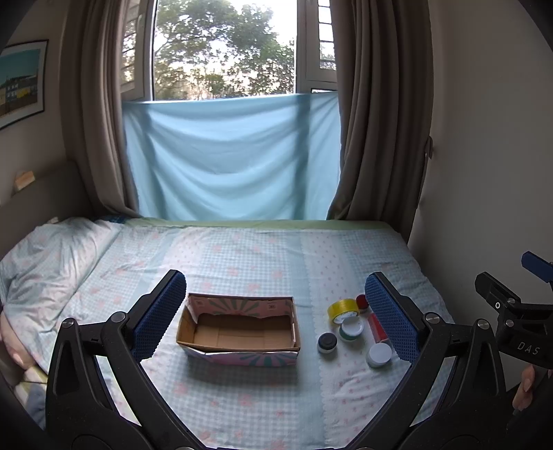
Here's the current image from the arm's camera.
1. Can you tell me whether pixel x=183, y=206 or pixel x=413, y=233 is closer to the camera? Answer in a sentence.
Pretty sure it's pixel x=413, y=233.
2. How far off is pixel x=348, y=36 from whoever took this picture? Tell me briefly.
About 0.670 m.
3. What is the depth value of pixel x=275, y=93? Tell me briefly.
Looks like 1.019 m.
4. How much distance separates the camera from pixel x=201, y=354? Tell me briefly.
Estimated at 0.445 m.
